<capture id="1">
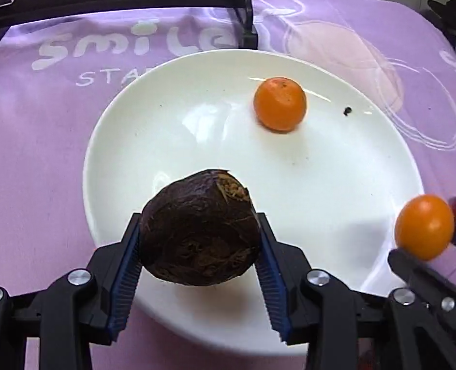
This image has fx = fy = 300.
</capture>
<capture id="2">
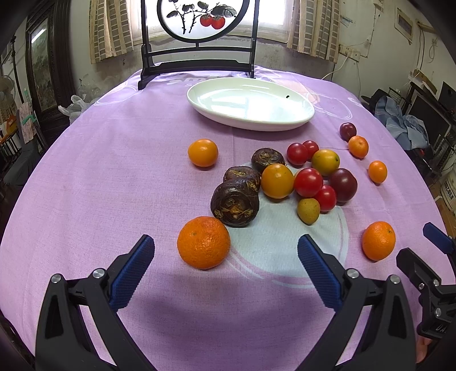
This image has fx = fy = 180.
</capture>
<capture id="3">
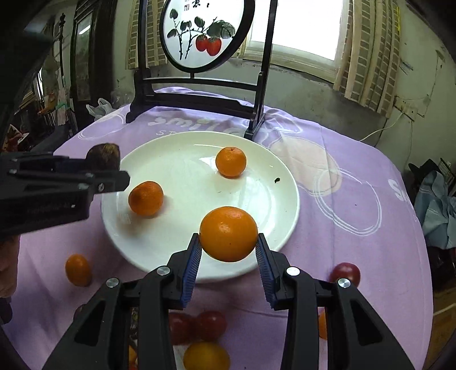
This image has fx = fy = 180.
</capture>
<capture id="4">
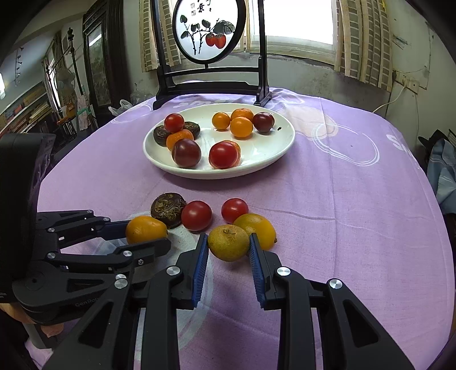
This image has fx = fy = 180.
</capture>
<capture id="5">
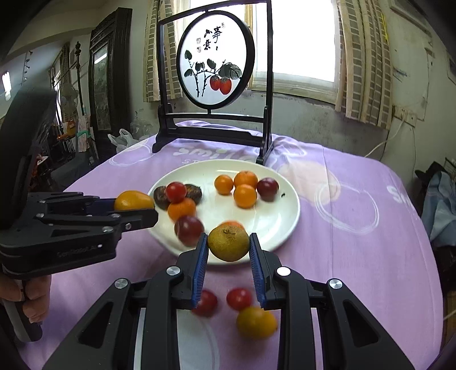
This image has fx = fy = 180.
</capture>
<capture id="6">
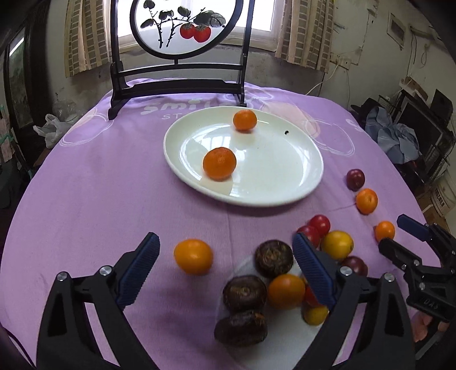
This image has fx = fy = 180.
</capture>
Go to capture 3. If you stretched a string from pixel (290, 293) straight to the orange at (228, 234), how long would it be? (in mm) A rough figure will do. About 51 mm.
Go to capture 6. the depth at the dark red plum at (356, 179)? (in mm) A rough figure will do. About 246 mm.
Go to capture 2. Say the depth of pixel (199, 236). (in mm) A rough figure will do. About 127 mm.
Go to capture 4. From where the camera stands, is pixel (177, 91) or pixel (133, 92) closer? Pixel (177, 91).
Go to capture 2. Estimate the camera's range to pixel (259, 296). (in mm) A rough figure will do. About 125 mm.
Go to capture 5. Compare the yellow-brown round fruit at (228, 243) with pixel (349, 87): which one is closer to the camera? The yellow-brown round fruit at (228, 243).
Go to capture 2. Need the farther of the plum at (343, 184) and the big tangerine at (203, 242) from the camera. The plum.
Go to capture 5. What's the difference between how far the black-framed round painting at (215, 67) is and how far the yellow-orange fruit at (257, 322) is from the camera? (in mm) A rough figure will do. About 231 mm.
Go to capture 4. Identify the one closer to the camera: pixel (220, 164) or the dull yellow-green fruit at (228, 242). The dull yellow-green fruit at (228, 242).
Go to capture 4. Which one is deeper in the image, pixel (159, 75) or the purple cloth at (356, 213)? Pixel (159, 75).
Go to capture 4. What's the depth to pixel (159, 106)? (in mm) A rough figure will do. About 505 mm.
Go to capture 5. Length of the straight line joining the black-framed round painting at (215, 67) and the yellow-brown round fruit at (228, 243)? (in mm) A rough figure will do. About 438 mm.
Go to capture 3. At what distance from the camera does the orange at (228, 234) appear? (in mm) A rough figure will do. About 103 mm.
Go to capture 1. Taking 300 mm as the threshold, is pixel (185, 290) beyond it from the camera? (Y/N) N.
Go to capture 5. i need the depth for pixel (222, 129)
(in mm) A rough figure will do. About 481 mm.
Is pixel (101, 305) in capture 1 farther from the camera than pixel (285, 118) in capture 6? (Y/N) N.
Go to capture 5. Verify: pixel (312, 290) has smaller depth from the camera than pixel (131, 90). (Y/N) Y.
